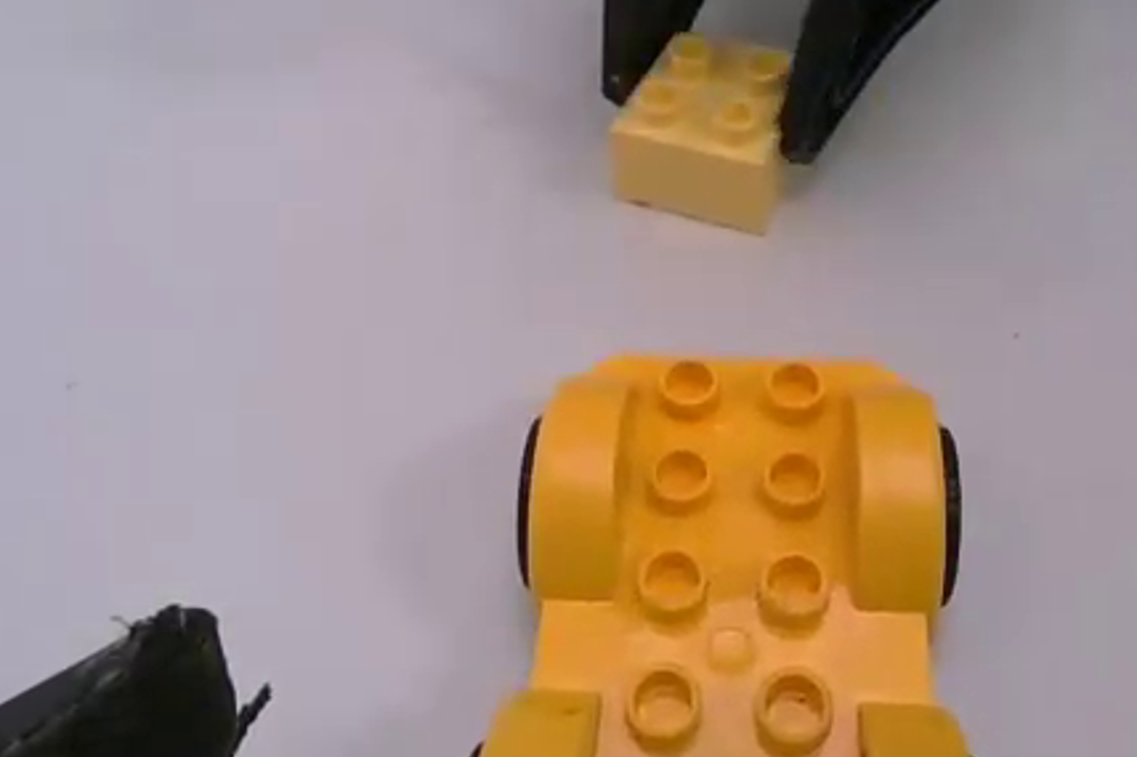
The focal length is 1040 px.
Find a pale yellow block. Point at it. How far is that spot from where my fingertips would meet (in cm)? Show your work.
Where the fingertips would meet: pixel (732, 673), depth ≈ 9.5 cm
Pale yellow block: pixel (694, 142), depth ≈ 20.0 cm
Ahead = object depth - fingertip depth = 20.0 - 9.5 = 10.5 cm
Right of the fingertips ≈ -0.7 cm
Down from the fingertips ≈ -6.4 cm
Total distance = sqrt(ahead^2 + right^2 + down^2) = sqrt(10.5^2 + (-0.7)^2 + (-6.4)^2) = 12.3 cm
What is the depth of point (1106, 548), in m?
0.165
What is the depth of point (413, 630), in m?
0.156
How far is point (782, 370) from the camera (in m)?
0.160
